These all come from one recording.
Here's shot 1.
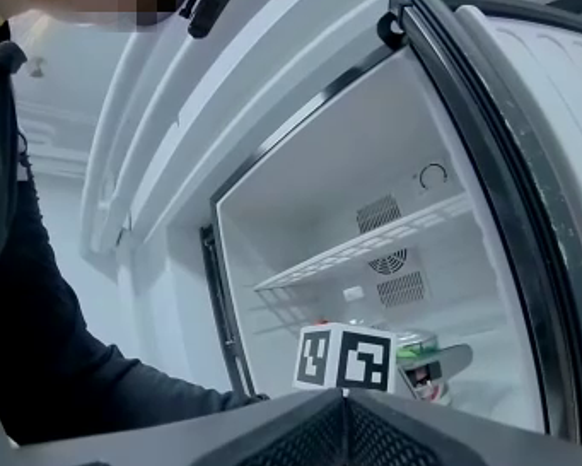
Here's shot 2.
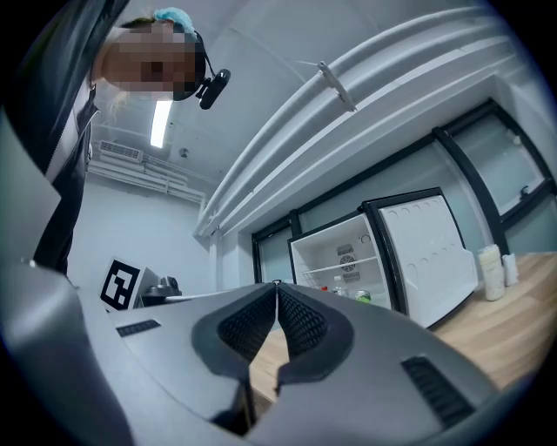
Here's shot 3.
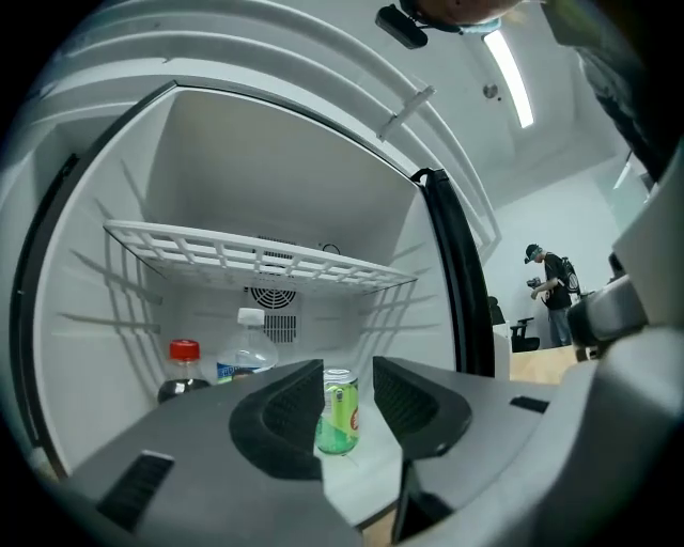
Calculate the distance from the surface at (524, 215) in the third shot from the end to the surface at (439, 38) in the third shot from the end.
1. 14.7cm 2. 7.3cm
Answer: 1.
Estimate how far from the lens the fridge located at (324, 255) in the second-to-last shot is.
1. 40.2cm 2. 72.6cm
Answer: 2.
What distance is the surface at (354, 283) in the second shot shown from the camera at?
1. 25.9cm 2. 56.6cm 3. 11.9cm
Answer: 2.
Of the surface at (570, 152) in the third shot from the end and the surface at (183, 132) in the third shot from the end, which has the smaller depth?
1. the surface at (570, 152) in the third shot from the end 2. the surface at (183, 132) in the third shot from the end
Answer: 1.
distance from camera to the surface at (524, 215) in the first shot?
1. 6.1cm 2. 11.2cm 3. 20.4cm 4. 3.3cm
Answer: 2.
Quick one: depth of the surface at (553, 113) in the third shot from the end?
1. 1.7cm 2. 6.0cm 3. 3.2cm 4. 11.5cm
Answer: 4.
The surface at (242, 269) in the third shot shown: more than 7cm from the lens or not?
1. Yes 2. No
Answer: 1.
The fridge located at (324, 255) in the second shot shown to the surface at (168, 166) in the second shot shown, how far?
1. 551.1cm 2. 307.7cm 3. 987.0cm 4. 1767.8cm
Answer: 2.
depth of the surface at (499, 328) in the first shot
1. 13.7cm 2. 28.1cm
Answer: 2.
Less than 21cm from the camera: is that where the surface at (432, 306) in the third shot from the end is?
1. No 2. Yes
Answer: 1.
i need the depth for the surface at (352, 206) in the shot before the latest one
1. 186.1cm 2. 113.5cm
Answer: 2.
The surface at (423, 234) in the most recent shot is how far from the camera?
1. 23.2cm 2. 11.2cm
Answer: 1.
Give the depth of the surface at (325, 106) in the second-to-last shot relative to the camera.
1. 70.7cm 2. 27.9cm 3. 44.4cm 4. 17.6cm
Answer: 1.
